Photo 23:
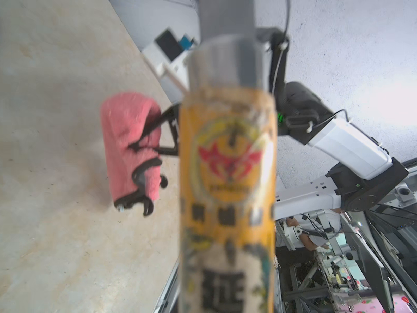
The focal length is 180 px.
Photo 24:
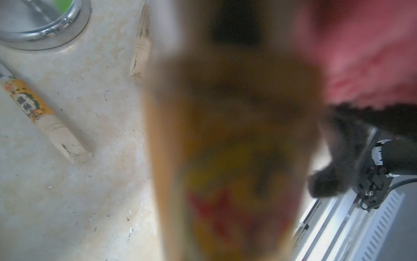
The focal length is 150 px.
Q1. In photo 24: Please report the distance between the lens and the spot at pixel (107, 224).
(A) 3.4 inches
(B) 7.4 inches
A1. (B)

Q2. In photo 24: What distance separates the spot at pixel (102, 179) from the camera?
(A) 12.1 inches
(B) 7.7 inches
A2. (B)

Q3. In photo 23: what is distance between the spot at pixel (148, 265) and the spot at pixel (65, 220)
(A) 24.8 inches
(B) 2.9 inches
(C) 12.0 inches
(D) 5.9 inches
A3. (D)

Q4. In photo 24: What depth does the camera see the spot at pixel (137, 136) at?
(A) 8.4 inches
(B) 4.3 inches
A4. (A)

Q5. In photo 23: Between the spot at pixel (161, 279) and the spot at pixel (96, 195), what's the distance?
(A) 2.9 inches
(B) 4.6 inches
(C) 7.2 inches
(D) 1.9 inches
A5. (C)

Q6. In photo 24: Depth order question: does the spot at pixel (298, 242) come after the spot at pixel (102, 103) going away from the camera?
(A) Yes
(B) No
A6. (A)

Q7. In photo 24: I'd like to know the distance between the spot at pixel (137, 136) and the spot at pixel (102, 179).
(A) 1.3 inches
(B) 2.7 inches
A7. (B)

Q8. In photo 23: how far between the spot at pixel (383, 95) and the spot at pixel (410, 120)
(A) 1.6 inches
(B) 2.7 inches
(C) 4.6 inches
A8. (C)

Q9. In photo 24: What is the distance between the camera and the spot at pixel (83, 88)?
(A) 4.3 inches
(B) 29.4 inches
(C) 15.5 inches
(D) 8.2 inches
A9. (D)

